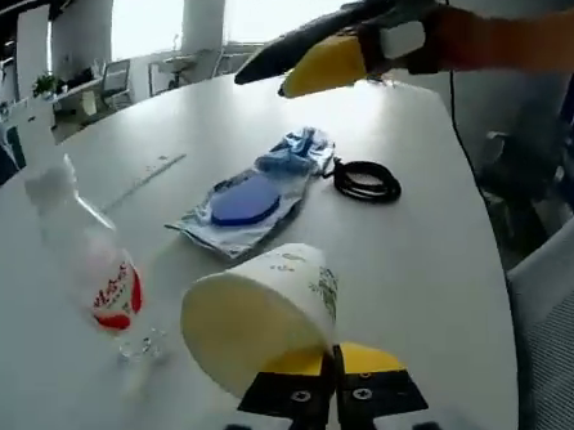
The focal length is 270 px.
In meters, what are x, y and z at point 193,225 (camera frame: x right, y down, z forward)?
(-0.113, 0.012, 0.314)

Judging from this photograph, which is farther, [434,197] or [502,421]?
[434,197]

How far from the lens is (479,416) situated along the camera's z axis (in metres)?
0.137

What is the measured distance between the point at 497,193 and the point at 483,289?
1.774 metres

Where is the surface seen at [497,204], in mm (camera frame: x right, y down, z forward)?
(1512, -96, 1534)

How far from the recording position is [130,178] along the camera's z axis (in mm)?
440

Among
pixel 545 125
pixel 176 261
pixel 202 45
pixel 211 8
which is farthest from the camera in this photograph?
pixel 202 45

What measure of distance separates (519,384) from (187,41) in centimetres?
357.7

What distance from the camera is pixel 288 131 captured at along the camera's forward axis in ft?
1.983

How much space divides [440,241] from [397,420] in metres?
0.319

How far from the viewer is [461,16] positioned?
14.2cm

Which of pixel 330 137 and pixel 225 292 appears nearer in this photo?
pixel 225 292

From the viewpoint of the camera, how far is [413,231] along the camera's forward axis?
0.333 m

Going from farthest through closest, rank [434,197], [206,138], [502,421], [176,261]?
[206,138] → [434,197] → [176,261] → [502,421]

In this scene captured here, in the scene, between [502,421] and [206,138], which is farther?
[206,138]

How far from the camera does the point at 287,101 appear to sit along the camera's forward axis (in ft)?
2.755

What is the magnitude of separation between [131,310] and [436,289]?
0.951 ft

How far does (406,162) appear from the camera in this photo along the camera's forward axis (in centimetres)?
50.3

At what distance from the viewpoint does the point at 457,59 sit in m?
0.174

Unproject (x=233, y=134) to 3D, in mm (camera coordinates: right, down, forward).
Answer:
(-125, -181, 589)

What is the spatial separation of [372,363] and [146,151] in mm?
597

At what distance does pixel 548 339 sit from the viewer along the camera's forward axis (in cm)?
15.6

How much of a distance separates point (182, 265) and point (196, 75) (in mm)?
1647
